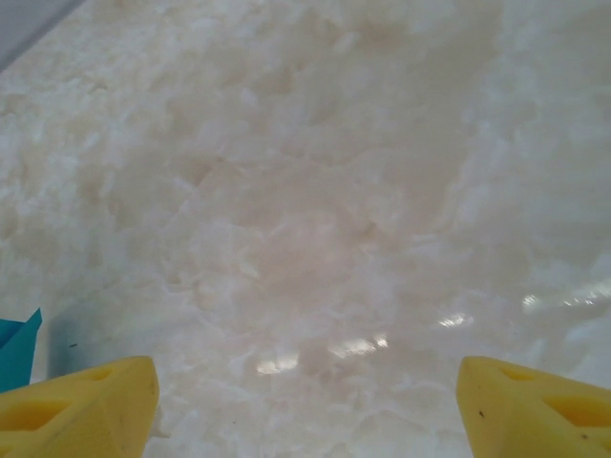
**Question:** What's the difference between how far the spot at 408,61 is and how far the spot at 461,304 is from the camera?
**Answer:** Depth-wise, the spot at 408,61 exceeds the spot at 461,304 by 1.4 inches.

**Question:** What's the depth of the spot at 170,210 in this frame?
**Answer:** Measured from the camera, the spot at 170,210 is 11.6 inches away.

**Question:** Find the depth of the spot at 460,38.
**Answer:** The spot at 460,38 sits 8.8 inches from the camera.

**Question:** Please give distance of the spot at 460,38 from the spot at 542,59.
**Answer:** A string stretched from the spot at 460,38 to the spot at 542,59 would measure 1.9 inches.

